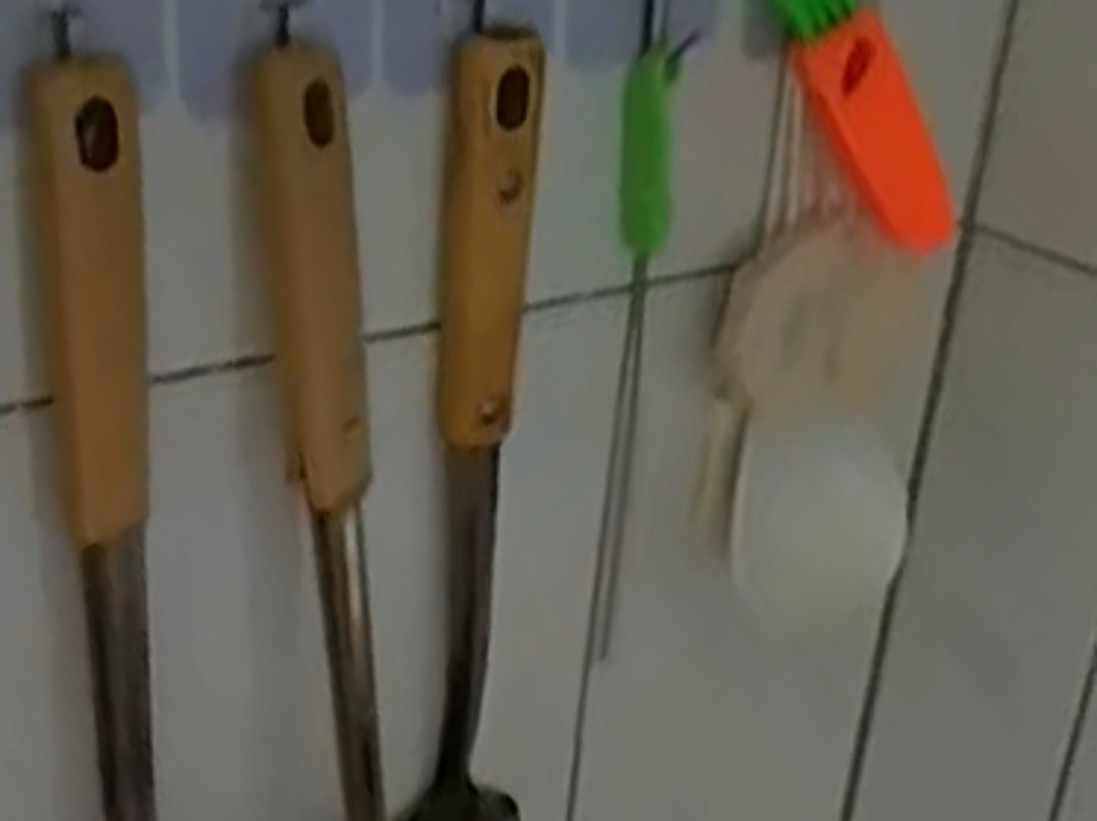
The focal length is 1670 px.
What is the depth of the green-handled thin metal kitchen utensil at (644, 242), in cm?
52.6
